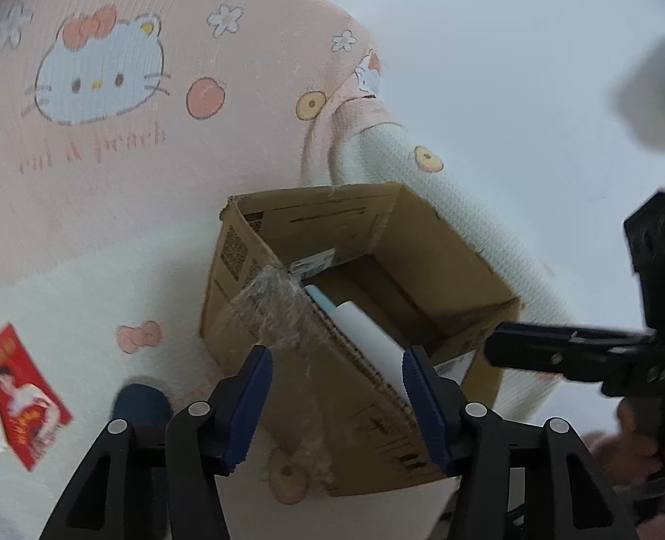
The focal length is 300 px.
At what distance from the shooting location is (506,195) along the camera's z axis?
0.45 meters

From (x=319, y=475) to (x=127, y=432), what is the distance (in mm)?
210

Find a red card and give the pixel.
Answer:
[25,394]

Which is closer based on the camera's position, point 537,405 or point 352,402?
point 352,402

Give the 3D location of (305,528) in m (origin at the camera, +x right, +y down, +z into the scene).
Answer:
(-0.029, 0.255, 0.208)

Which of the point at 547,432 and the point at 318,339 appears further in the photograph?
the point at 318,339

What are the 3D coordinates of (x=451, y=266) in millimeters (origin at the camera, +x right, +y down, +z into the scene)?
(166, -5, 388)

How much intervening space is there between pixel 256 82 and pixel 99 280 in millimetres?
362

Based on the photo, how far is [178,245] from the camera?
14.75 inches

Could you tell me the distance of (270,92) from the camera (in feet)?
1.36

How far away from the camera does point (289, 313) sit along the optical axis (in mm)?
173

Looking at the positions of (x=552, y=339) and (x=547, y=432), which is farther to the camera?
(x=552, y=339)

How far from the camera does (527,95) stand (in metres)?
0.37

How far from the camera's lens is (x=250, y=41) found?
32.7cm

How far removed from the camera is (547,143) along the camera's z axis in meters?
0.38

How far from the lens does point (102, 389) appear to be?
8.15 inches

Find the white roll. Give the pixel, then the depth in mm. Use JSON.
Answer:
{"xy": [367, 336], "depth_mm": 186}

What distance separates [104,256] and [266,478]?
323 mm

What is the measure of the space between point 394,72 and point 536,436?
0.64 meters
